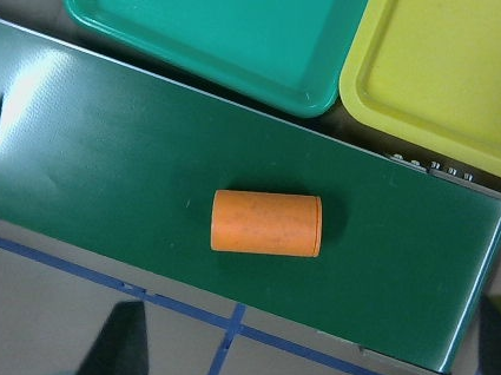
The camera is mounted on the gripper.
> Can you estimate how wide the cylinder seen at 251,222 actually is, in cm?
That'd be about 4.5 centimetres.
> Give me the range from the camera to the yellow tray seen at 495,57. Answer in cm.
Around 50.4 centimetres.
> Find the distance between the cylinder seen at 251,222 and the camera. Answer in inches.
I'd estimate 16.3 inches.
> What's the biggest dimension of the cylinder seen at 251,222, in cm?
Probably 8.3 centimetres.
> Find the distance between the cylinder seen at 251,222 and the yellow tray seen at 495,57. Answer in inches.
The distance is about 10.8 inches.
